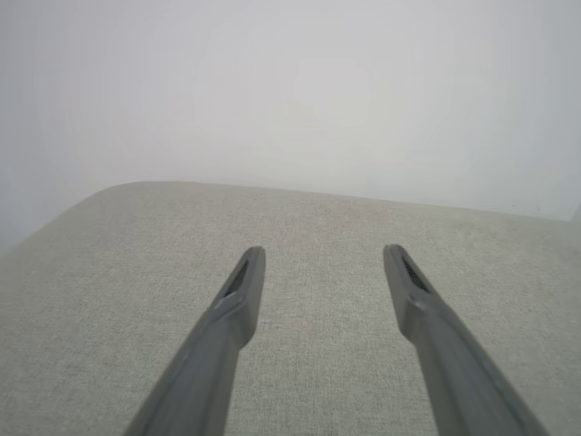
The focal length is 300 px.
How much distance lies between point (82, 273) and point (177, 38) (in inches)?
17.10

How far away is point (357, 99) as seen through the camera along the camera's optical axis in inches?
22.59

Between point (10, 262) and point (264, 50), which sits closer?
point (10, 262)

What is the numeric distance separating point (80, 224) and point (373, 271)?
36.6 cm

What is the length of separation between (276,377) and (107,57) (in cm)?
62.0

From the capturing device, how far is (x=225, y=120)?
61.0 centimetres

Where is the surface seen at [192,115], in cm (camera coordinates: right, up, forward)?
(-19.1, 20.2, 60.9)

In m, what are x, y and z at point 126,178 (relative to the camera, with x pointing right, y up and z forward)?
(-0.349, 0.086, 0.677)

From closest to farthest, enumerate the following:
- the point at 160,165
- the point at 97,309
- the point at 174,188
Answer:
the point at 97,309 → the point at 174,188 → the point at 160,165

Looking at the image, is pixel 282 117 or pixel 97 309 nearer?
pixel 97 309

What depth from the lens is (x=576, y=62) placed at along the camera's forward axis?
51.4cm

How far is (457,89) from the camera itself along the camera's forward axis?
55.3cm

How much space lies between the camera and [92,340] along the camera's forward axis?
24.9 cm

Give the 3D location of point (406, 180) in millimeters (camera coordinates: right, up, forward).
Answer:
(262, 87, 652)

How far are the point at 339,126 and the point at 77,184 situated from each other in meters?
0.578

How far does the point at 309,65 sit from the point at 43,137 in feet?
1.817

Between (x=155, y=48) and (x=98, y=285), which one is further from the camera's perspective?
(x=155, y=48)

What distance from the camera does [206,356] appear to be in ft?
0.224

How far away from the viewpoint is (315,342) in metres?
0.244

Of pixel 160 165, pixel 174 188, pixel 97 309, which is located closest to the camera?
pixel 97 309

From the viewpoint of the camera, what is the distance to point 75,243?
14.42 inches

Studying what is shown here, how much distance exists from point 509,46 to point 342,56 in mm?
325

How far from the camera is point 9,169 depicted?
0.680 metres
